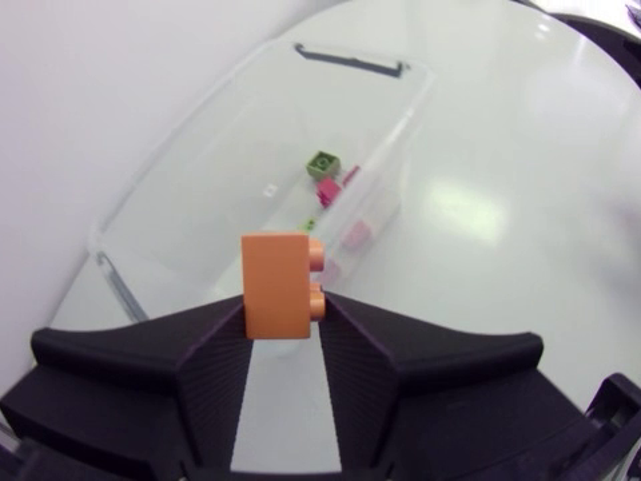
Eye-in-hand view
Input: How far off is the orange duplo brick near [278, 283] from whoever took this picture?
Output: about 9.1 cm
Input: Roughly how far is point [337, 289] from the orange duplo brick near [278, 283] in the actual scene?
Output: about 24.0 cm
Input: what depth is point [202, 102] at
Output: about 24.4 cm
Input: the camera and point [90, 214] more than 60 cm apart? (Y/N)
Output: N
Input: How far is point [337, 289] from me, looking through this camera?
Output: about 32.6 cm
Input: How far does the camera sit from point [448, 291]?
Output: about 29.8 cm
